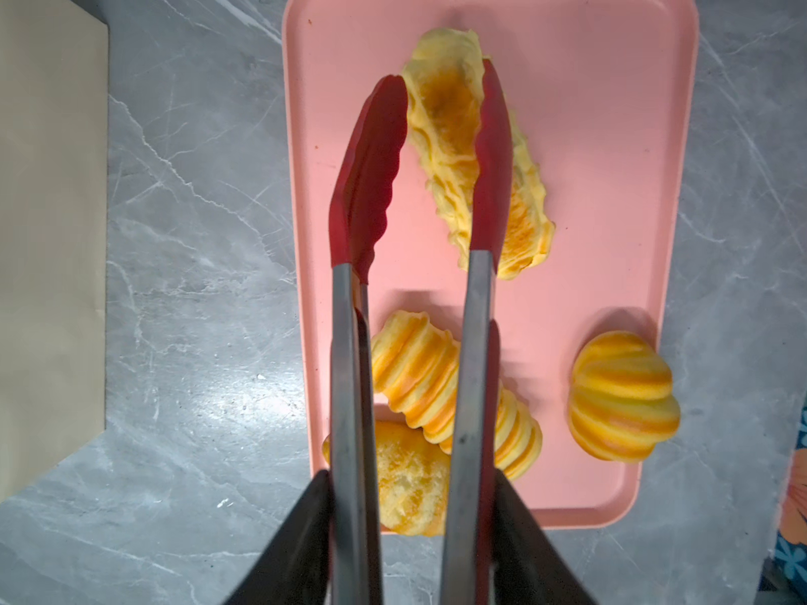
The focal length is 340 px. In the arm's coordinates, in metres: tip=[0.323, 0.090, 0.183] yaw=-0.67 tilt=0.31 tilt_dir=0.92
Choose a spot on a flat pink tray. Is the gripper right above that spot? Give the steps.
Flat pink tray: pixel (607, 157)
Going straight down, the gripper lands at: (404, 338)
Offset right in the picture ≈ 0.144 m
Offset up in the picture ≈ 0.115 m
Picture right, in the arm's axes = (cos(yaw), sin(yaw)) = (cos(-0.67), sin(-0.67)) = (0.784, -0.621)
Picture up, in the arm's axes = (-sin(yaw), cos(yaw)) = (0.621, 0.784)
Move = offset right × picture right + offset up × picture up = 0.144 × (0.784, -0.621) + 0.115 × (0.621, 0.784) = (0.184, 0.001) m
New position = tip + move = (0.323, 0.090) + (0.184, 0.001) = (0.507, 0.091) m
Distance to move = √(0.184² + 0.001²) = 0.184 m
Lined up (within 0.02 m)? 0.184 ≥ 0.02, so no
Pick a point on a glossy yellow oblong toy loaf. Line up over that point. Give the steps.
Glossy yellow oblong toy loaf: pixel (446, 115)
Going straight down, the gripper lands at: (404, 338)
Offset right in the picture ≈ 0.025 m
Offset up in the picture ≈ 0.130 m
Picture right, in the arm's axes = (cos(yaw), sin(yaw)) = (cos(-0.67), sin(-0.67)) = (0.784, -0.621)
Picture up, in the arm's axes = (-sin(yaw), cos(yaw)) = (0.621, 0.784)
Move = offset right × picture right + offset up × picture up = 0.025 × (0.784, -0.621) + 0.130 × (0.621, 0.784) = (0.100, 0.086) m
New position = tip + move = (0.323, 0.090) + (0.100, 0.086) = (0.423, 0.176) m
Distance to move = √(0.100² + 0.086²) = 0.132 m
Lined up to begin with (within 0.02 m)? 0.132 ≥ 0.02, so no
